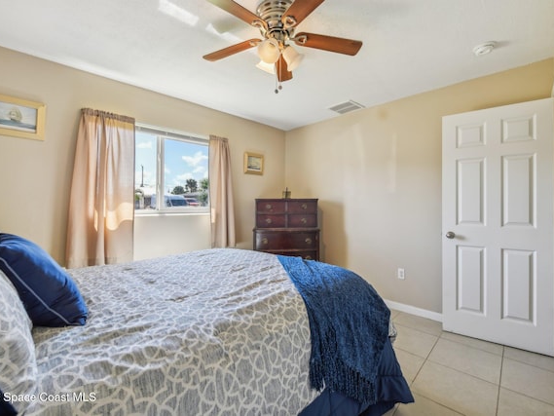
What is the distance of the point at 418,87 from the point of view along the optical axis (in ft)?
8.87

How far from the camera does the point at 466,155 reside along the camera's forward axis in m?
2.42

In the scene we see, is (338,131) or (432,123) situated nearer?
(432,123)

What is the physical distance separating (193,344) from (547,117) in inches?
116

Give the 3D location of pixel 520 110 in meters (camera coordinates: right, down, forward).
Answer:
(2.03, -0.81, 2.18)

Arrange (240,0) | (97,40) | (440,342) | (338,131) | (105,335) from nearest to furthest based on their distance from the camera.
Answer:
(105,335), (240,0), (97,40), (440,342), (338,131)

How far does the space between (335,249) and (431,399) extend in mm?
2072

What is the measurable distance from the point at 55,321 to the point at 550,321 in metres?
3.20

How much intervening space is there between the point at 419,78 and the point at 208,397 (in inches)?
117

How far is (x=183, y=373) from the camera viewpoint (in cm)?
77

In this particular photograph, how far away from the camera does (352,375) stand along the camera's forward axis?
1.21 meters

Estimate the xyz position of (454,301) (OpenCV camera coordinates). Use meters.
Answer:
(1.69, 0.89, 2.49)

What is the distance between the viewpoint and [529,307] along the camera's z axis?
2.15 metres

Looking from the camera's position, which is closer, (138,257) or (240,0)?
(240,0)

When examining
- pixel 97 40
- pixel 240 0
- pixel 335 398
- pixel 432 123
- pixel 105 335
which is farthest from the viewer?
pixel 432 123

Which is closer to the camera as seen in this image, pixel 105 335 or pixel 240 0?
pixel 105 335

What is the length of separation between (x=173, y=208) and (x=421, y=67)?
2.89 m

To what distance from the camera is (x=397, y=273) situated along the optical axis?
304 cm

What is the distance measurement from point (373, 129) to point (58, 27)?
3.07 metres

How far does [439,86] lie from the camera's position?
2.68 metres

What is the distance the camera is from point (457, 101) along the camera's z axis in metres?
2.63

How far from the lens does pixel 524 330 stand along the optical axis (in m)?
2.17

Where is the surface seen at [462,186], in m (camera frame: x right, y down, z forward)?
(1.74, -0.20, 2.45)
